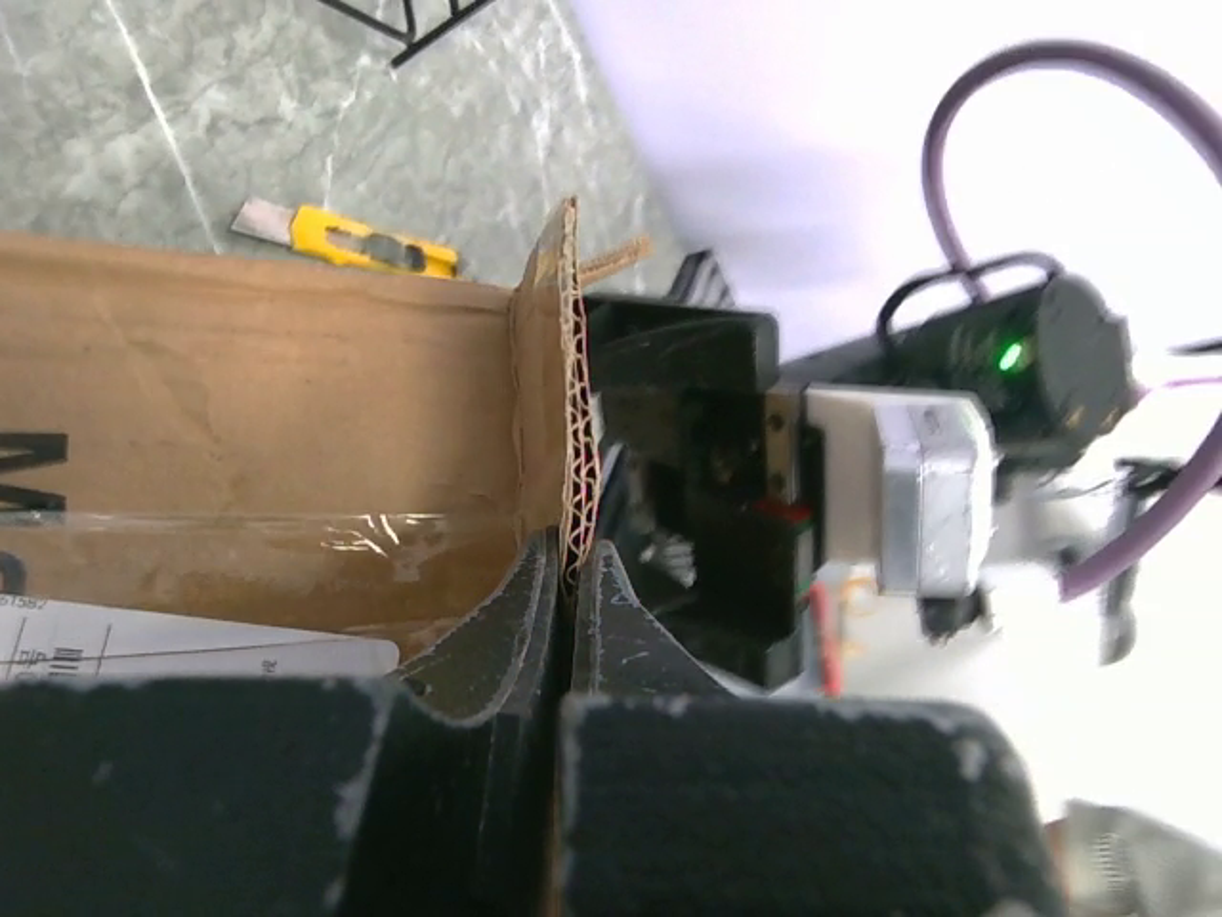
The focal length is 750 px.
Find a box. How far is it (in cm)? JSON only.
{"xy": [281, 444], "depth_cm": 17.6}
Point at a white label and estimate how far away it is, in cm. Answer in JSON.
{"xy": [52, 639], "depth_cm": 15.4}
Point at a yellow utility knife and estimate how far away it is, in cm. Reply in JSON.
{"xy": [312, 230], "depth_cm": 35.8}
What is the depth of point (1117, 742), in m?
1.118
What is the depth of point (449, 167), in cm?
46.3
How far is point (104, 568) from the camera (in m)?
0.159
